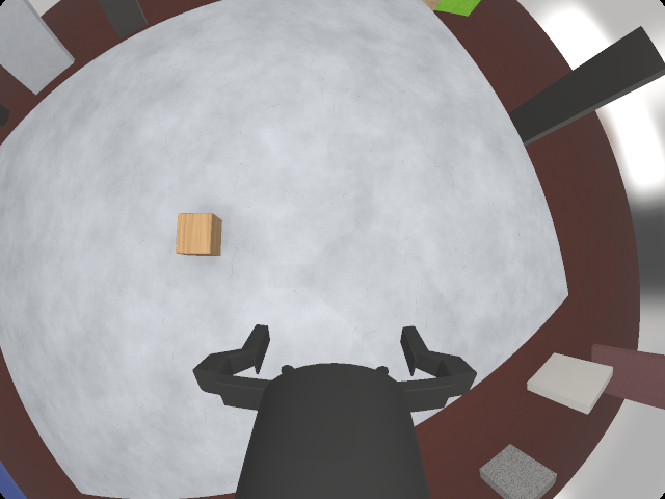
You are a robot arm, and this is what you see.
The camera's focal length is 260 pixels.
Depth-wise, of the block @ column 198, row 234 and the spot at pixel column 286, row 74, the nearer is the block @ column 198, row 234.
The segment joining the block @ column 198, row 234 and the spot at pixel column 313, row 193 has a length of 4 inches.
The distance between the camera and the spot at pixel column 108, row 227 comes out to 7 inches.
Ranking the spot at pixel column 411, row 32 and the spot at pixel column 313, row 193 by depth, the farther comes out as the spot at pixel column 411, row 32.
